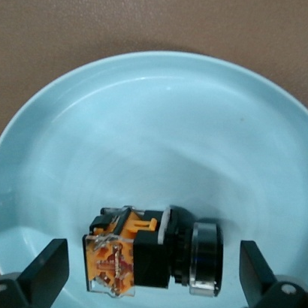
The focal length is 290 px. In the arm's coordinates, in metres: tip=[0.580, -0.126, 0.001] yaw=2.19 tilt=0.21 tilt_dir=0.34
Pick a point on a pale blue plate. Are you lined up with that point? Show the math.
Pale blue plate: pixel (155, 112)
Where the gripper would land: (153, 256)
Error right in the image ≈ 0.004 m
Error up in the image ≈ 0.081 m
Image right, in the arm's axes = (cos(yaw), sin(yaw)) = (cos(2.19), sin(2.19)) = (-0.580, 0.814)
Image up, in the arm's axes = (-sin(yaw), cos(yaw)) = (-0.814, -0.580)
Move = error right · image right + error up · image up = 0.004 · (-0.580, 0.814) + 0.081 · (-0.814, -0.580) = (-0.068, -0.044) m
New position = tip + move = (0.580, -0.126) + (-0.068, -0.044) = (0.512, -0.170) m
Length of the move = √((-0.068)² + (-0.044)²) = 0.081 m
Lined up (within 0.02 m)? 0.081 ≥ 0.02, so no
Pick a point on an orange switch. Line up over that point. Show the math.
Orange switch: pixel (151, 251)
Where the gripper would land: (153, 256)
Error right in the image ≈ 0.003 m
Error up in the image ≈ 0.021 m
Image right, in the arm's axes = (cos(yaw), sin(yaw)) = (cos(2.19), sin(2.19)) = (-0.580, 0.814)
Image up, in the arm's axes = (-sin(yaw), cos(yaw)) = (-0.814, -0.580)
Move = error right · image right + error up · image up = 0.003 · (-0.580, 0.814) + 0.021 · (-0.814, -0.580) = (-0.019, -0.010) m
New position = tip + move = (0.580, -0.126) + (-0.019, -0.010) = (0.561, -0.136) m
Length of the move = √((-0.019)² + (-0.010)²) = 0.021 m
Lined up to begin with (within 0.02 m)? 0.021 ≥ 0.02, so no
